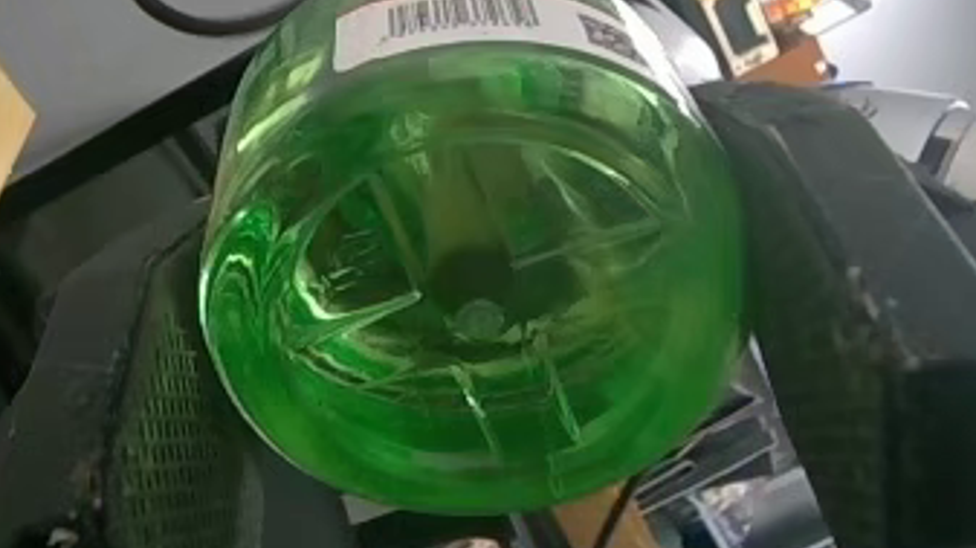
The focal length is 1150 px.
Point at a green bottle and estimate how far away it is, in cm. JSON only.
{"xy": [476, 245], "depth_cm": 9.2}
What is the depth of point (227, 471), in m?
0.093
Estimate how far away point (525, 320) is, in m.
0.095
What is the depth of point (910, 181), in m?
0.078
